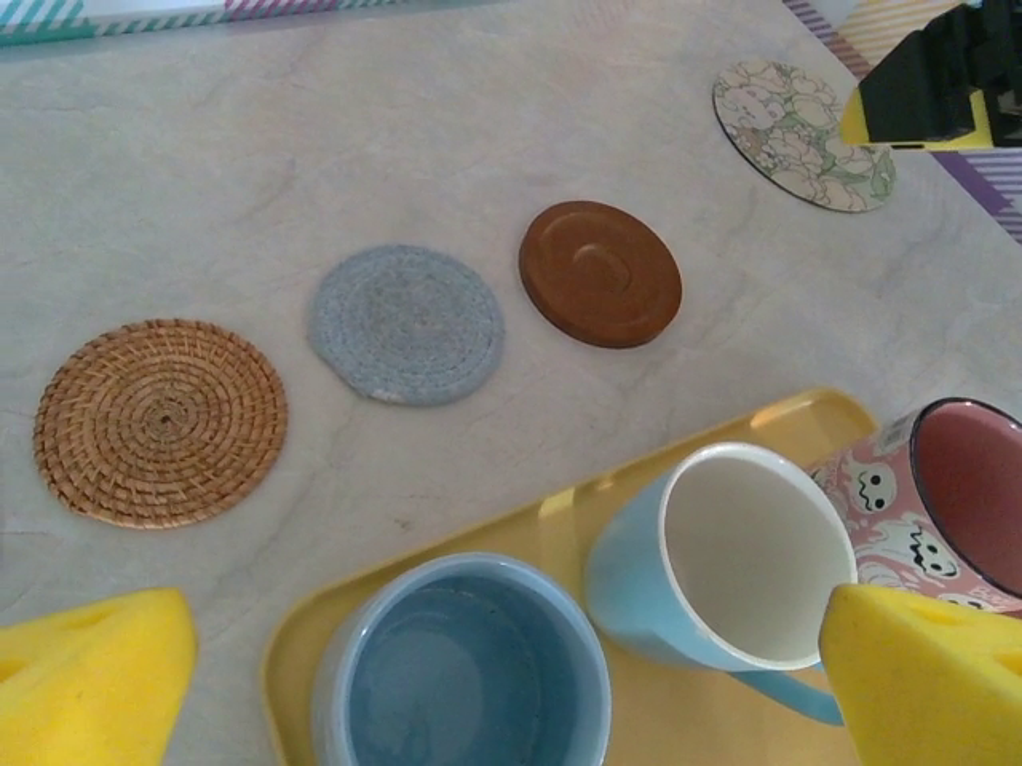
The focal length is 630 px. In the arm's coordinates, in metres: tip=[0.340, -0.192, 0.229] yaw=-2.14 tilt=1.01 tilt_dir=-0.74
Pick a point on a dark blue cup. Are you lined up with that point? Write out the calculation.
Dark blue cup: at (465, 672)
Where the gripper would land, going straight down: (377, 707)
Gap right in the picture ≈ 0.036 m
Gap up in the picture ≈ 0.014 m
Picture right, in the arm's axes = (cos(yaw), sin(yaw)) = (cos(-2.14), sin(-2.14)) = (-0.539, -0.842)
Picture up, in the arm's axes = (-sin(yaw), cos(yaw)) = (0.842, -0.539)
Move = gap right × picture right + gap up × picture up = 0.036 × (-0.539, -0.842) + 0.014 × (0.842, -0.539) = (-0.008, -0.038) m
Goal = tip + move = (0.340, -0.192) + (-0.008, -0.038) = (0.332, -0.230) m
Length of the move = √((-0.008)² + (-0.038)²) = 0.039 m
Lined up (within 0.02 m)? 0.039 ≥ 0.02, so no
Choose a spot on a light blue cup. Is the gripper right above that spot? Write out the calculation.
Light blue cup: at (735, 559)
Where the gripper would land, going straight down: (377, 707)
Gap right in the picture ≈ 0.151 m
Gap up in the picture ≈ 0.060 m
Picture right, in the arm's axes = (cos(yaw), sin(yaw)) = (cos(-2.14), sin(-2.14)) = (-0.539, -0.842)
Picture up, in the arm's axes = (-sin(yaw), cos(yaw)) = (0.842, -0.539)
Move = gap right × picture right + gap up × picture up = 0.151 × (-0.539, -0.842) + 0.060 × (0.842, -0.539) = (-0.031, -0.159) m
Goal = tip + move = (0.340, -0.192) + (-0.031, -0.159) = (0.309, -0.351) m
Length of the move = √((-0.031)² + (-0.159)²) = 0.162 m
Lined up (within 0.02 m)? 0.162 ≥ 0.02, so no
